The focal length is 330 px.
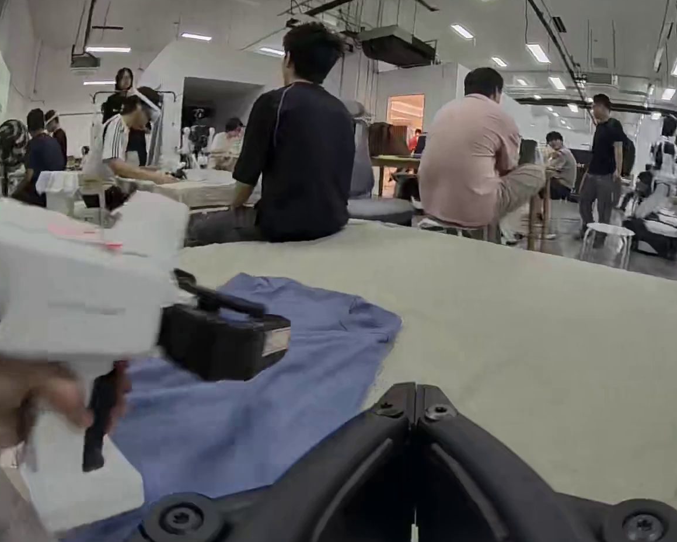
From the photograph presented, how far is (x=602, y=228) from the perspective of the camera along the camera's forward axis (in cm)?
146.5

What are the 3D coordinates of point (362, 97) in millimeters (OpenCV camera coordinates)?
(397, -4000, 7027)

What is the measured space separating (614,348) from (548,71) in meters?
8.14

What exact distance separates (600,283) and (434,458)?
808mm

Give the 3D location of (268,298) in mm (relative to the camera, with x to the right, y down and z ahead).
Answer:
(-127, 50, 593)

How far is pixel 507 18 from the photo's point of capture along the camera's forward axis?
4.75 meters

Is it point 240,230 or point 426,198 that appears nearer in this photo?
point 240,230

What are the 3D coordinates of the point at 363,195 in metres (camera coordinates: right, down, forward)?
(0.169, -0.527, 2.288)

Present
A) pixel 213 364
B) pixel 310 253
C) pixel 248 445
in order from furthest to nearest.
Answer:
pixel 310 253 > pixel 248 445 > pixel 213 364

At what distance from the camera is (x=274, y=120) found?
0.94 meters

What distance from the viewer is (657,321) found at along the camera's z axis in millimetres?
421

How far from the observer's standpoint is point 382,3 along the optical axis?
5.42 meters

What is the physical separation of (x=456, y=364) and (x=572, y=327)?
0.792 feet

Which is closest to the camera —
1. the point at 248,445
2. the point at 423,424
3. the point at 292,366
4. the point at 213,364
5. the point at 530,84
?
the point at 423,424

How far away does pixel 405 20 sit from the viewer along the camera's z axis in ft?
18.76

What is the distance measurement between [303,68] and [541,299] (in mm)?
990

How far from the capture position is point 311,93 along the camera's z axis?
3.141 ft

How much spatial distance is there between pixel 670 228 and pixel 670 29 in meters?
4.62

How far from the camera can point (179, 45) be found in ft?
17.39

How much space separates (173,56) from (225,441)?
7362mm

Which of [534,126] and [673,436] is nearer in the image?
[673,436]

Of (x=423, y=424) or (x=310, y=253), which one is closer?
(x=423, y=424)

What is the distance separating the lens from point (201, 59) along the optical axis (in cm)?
557.3
